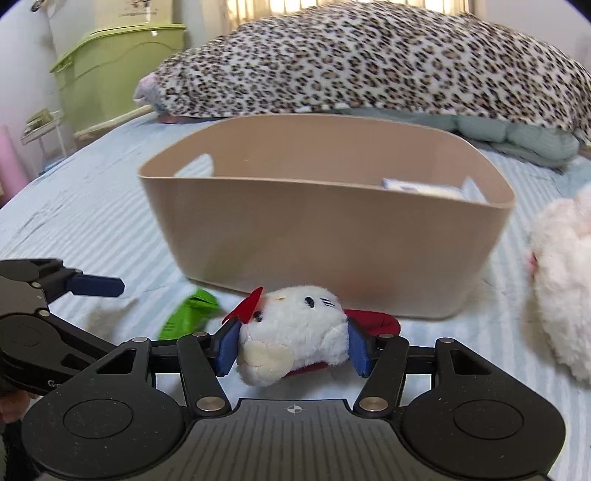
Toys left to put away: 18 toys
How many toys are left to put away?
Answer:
There are 18 toys left to put away.
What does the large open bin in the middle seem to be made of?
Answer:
It seems to be made of smooth, hard plastic.
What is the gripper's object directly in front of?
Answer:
The large beige bin
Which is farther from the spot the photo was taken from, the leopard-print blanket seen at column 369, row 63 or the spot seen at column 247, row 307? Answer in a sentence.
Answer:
For the leopard-print blanket seen at column 369, row 63 versus the spot seen at column 247, row 307, the deeper object is the leopard-print blanket.
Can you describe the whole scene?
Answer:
A black gripper with blue fingertips is at a white plush toy with red parts, in front of a large open beige bin on a blue striped bed. A small green item lies beside the toy, and a fluffy white and pink item is at the right edge. An animal-print cover lies across the back, with a green storage tub at the upper left.
